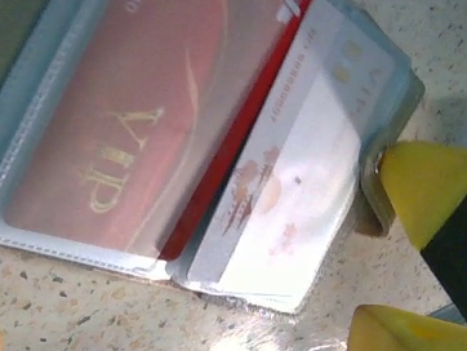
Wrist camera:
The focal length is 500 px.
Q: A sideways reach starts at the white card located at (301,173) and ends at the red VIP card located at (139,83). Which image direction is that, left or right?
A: Left
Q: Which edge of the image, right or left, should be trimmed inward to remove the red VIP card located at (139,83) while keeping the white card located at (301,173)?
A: Left
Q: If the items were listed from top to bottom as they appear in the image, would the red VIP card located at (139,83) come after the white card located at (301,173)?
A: No
